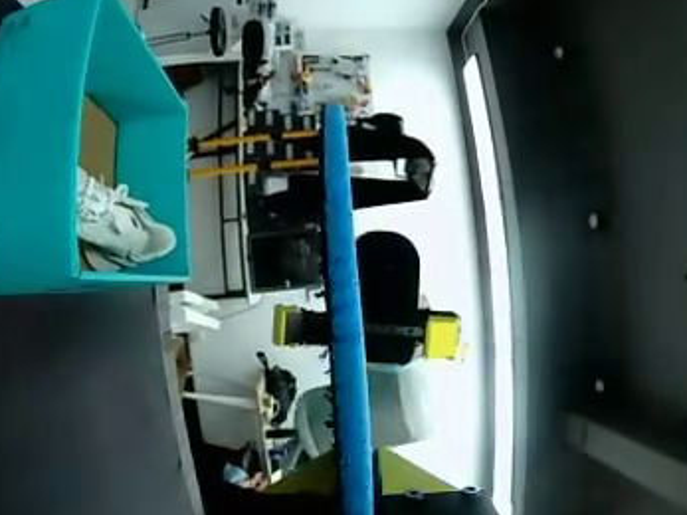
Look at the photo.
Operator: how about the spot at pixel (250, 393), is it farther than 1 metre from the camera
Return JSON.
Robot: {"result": true}
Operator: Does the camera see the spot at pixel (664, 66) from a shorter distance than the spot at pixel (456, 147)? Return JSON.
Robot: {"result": true}
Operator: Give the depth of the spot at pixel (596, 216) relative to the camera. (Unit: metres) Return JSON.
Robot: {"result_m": 2.79}
